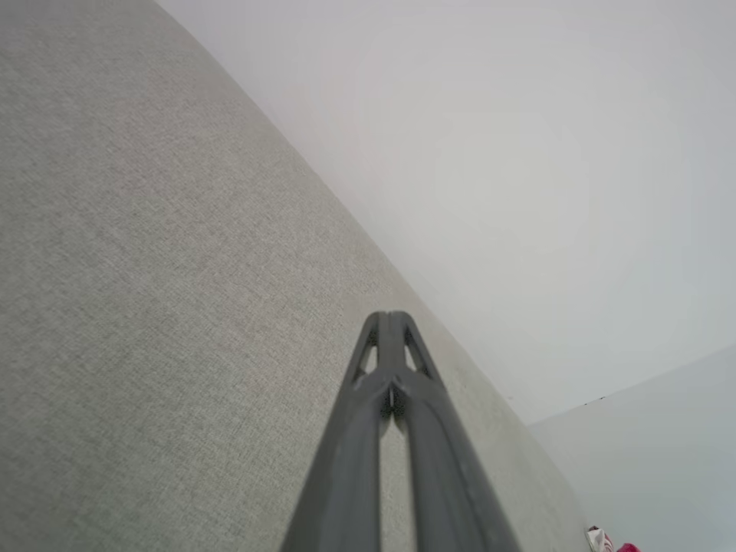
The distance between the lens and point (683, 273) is 61.6 cm.
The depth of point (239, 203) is 28.3 cm.
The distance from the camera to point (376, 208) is 64.4 cm.
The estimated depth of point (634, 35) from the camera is 43.2 cm.
